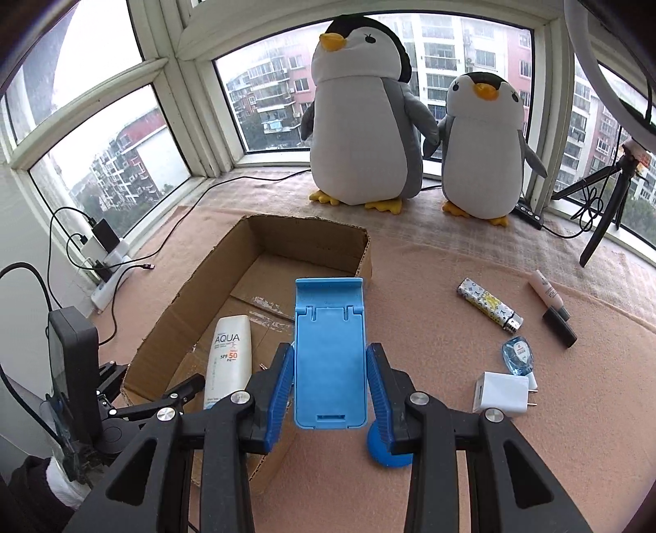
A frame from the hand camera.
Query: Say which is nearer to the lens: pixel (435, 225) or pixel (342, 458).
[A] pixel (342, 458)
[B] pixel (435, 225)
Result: [A]
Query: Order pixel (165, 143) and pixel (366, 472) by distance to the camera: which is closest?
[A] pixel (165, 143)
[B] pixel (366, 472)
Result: [B]
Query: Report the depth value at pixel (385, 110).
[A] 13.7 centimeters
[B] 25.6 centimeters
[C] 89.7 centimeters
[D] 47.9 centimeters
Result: [B]
